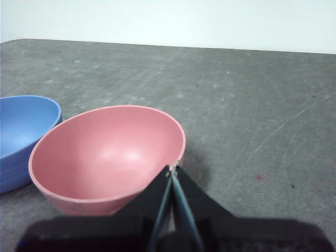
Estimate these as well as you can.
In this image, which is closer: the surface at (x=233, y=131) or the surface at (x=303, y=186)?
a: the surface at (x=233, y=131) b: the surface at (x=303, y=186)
b: the surface at (x=303, y=186)
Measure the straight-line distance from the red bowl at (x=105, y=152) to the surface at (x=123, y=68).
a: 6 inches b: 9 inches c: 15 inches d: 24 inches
c: 15 inches
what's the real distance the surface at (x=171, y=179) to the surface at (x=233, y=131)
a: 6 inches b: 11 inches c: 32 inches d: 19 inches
b: 11 inches
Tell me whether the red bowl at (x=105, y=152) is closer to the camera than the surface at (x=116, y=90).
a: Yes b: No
a: Yes
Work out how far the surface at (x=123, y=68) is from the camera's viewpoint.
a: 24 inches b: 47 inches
a: 24 inches
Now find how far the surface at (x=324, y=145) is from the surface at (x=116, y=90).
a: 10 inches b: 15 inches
b: 15 inches
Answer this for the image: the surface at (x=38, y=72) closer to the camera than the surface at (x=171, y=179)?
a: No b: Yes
a: No
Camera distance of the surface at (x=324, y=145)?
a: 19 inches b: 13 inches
b: 13 inches
